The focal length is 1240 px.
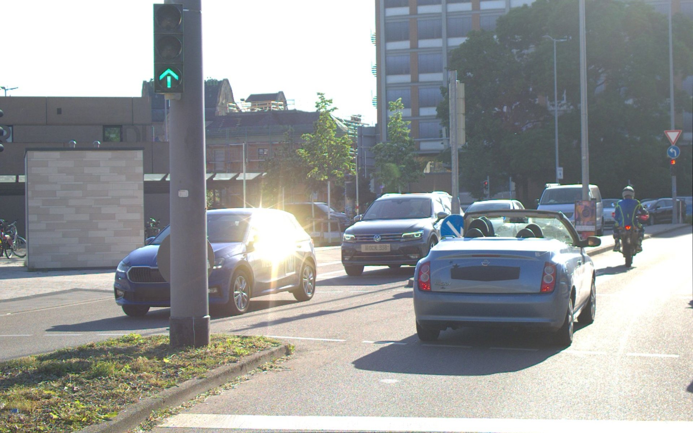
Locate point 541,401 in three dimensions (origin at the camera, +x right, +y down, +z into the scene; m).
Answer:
(1.53, 1.46, 9.60)

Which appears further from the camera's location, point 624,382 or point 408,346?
point 408,346

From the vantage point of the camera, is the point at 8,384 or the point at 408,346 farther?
the point at 408,346

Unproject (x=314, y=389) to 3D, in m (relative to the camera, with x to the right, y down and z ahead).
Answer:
(-0.24, 1.41, 9.93)

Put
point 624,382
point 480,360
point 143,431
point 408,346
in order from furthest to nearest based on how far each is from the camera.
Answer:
point 408,346 → point 480,360 → point 624,382 → point 143,431

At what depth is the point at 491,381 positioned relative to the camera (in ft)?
34.6

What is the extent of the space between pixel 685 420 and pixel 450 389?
81.2 inches

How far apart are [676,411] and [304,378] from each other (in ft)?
10.3

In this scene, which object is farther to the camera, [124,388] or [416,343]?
[416,343]

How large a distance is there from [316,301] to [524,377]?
335 inches

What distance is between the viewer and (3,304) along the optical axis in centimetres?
2000

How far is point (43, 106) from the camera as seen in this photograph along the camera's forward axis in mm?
65745

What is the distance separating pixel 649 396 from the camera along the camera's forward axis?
9.77 meters

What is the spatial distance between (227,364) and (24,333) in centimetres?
544

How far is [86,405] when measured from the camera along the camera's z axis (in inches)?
335

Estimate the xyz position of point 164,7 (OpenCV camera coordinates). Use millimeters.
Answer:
(-1612, -1830, 11103)

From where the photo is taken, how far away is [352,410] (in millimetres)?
8987

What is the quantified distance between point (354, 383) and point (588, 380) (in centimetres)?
204

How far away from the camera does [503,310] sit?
12151 millimetres

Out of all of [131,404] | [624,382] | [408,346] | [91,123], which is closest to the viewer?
[131,404]

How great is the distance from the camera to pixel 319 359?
1177 cm

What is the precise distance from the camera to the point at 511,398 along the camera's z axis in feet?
31.6

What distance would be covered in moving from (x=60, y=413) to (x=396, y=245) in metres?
16.8
